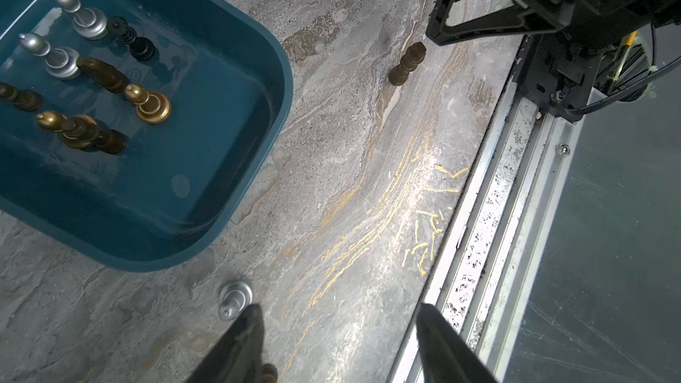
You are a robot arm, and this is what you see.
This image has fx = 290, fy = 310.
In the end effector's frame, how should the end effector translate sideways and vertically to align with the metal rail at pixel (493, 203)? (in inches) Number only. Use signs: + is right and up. (5.5, -2.7)
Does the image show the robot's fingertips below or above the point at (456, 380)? above
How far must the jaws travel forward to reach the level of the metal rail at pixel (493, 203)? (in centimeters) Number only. 15.8
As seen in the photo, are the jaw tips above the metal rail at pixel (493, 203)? no
